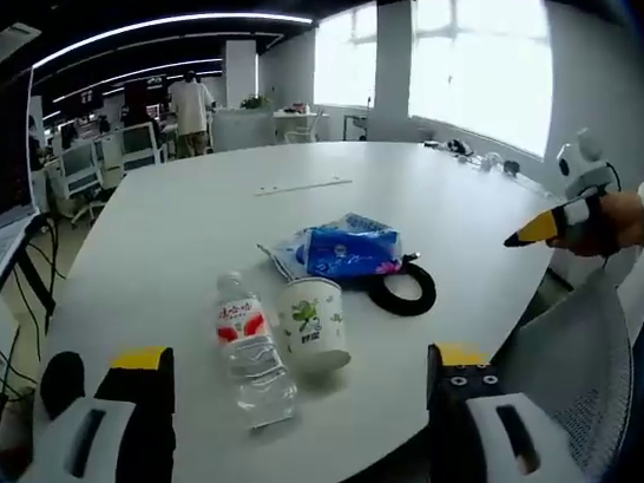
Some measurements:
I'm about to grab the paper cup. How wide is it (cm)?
Around 6 centimeters, I'd say.
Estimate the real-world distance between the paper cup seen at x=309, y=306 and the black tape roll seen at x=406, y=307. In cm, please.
About 14 centimeters.
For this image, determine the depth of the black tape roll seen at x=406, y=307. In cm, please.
About 29 centimeters.
